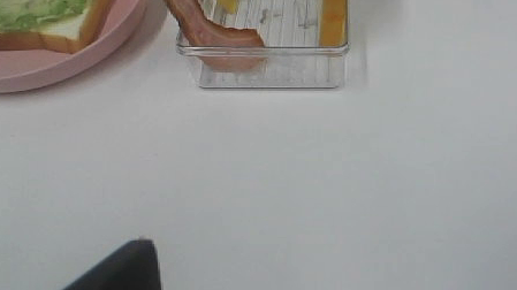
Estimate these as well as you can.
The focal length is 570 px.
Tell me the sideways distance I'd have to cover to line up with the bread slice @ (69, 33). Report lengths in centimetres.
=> Left: 22.0 centimetres
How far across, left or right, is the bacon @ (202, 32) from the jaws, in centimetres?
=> Left: 10.3 centimetres
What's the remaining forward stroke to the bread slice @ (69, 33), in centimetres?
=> 38.2 centimetres
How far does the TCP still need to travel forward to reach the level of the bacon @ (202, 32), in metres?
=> 0.349 metres
